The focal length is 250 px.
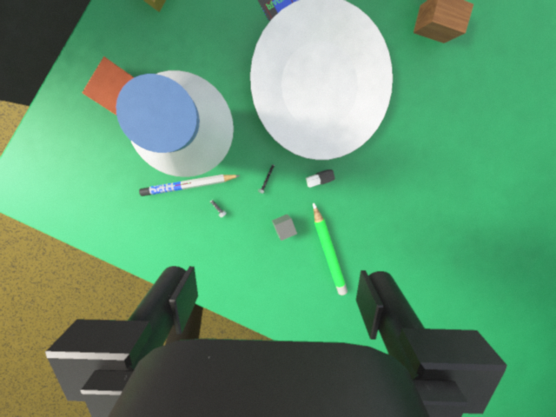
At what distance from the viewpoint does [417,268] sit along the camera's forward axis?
0.393 metres

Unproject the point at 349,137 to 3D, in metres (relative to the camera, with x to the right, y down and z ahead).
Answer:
(0.088, -0.087, 0.308)

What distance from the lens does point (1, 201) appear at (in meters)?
0.264

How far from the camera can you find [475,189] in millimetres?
380

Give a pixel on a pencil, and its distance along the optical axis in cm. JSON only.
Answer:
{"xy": [185, 184], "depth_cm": 28.7}

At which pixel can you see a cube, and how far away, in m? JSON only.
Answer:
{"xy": [284, 227], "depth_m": 0.309}

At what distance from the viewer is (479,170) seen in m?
0.373

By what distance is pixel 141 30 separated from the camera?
0.253m

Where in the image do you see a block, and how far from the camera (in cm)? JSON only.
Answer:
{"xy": [107, 84], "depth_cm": 22.7}

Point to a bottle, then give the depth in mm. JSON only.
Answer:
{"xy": [175, 122], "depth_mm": 103}

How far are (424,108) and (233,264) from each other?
1.067ft

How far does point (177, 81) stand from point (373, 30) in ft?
0.834

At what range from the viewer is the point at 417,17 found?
303 millimetres

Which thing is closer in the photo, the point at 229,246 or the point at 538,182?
the point at 229,246

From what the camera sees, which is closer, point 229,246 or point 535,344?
point 229,246

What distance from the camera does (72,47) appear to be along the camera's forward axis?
9.66 inches

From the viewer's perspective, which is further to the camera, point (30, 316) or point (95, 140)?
point (30, 316)

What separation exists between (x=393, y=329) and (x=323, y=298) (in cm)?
30.8

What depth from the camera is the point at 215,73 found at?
0.275 m

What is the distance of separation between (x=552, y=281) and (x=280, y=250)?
52.2 cm

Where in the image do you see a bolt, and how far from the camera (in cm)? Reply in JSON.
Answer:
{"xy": [218, 208], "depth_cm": 30.4}

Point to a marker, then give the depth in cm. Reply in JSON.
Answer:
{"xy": [329, 252], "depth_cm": 34.0}

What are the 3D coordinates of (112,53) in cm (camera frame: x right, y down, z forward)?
(-16.6, -15.5, 25.3)
